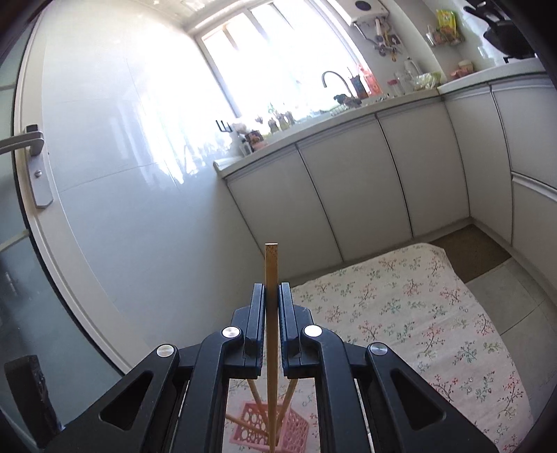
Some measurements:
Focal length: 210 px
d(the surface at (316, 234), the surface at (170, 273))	0.727 meters.
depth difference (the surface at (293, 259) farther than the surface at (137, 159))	0.586 meters.
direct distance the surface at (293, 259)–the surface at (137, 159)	0.900 meters.
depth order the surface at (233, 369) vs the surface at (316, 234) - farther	The surface at (316, 234).
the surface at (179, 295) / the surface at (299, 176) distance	0.723 meters.
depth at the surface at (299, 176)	0.970 meters.
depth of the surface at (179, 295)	0.596 meters.
